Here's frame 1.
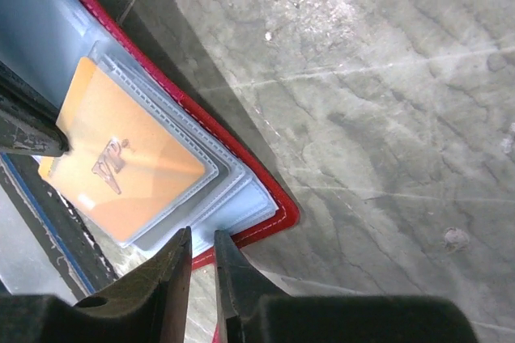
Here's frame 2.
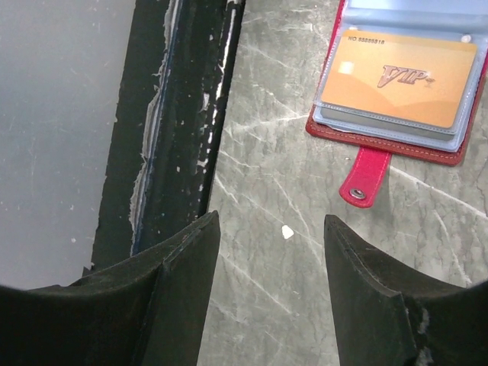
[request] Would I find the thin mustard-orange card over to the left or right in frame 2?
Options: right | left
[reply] right
